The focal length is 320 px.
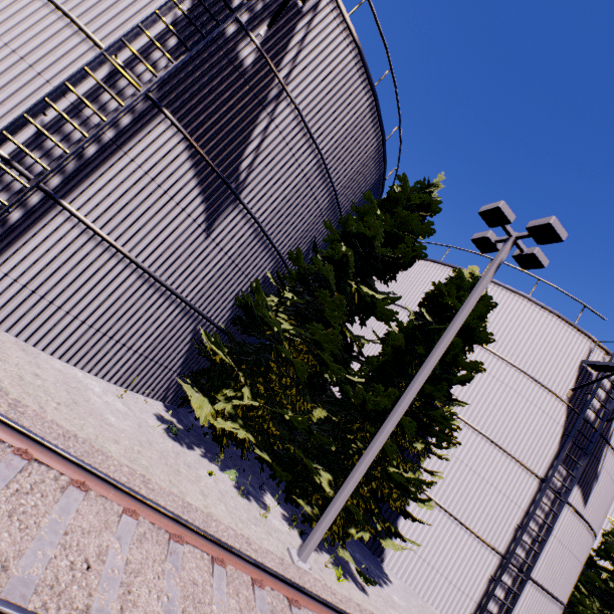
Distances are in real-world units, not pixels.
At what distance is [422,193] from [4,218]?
1259 cm

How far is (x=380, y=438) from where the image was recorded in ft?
25.2

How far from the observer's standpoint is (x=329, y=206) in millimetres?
11563

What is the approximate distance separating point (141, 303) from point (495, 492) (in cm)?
1378

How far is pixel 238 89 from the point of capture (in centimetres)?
821

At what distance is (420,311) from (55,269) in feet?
38.3

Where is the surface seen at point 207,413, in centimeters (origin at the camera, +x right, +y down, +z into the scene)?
(-261, 279, 853)

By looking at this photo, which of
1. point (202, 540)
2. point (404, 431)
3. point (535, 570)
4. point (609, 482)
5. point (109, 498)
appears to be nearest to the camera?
point (109, 498)

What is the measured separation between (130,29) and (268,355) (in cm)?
887

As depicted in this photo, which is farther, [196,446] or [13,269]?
[196,446]

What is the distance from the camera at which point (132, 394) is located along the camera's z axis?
876cm

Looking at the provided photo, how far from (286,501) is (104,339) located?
6.99 m

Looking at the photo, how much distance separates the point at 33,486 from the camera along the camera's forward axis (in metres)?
3.80

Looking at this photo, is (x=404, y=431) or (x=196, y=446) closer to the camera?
(x=196, y=446)

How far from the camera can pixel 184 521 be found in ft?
15.7

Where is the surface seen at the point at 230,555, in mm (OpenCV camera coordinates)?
(-1178, 3828, 5046)

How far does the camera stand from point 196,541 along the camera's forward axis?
191 inches

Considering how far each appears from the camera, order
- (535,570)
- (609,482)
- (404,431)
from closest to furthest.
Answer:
(404,431) → (535,570) → (609,482)

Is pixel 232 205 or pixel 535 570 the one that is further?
pixel 535 570

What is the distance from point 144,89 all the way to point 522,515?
17.7 meters

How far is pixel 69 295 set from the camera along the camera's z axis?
729 centimetres

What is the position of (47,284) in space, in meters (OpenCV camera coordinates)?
(-5.65, -0.49, 7.03)

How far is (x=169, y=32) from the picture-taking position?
24.2 feet
